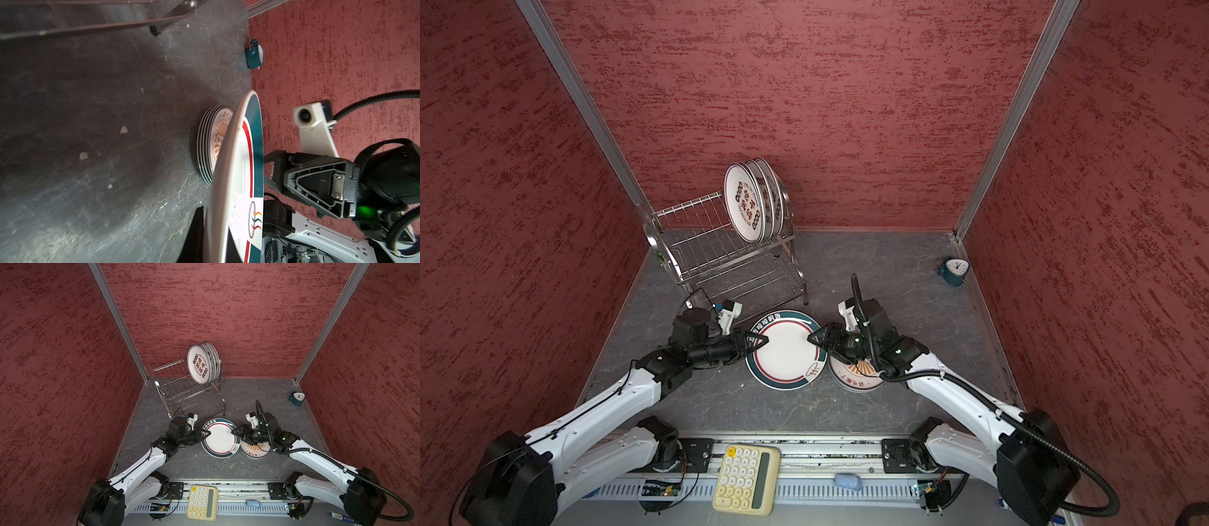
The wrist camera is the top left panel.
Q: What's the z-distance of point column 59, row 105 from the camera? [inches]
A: 5.4in
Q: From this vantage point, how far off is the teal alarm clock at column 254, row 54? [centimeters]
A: 59.4cm
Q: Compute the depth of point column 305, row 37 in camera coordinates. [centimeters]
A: 62.4cm
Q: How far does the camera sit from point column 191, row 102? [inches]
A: 12.0in
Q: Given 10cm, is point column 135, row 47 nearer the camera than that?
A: no
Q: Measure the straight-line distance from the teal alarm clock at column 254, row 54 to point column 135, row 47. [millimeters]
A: 517mm
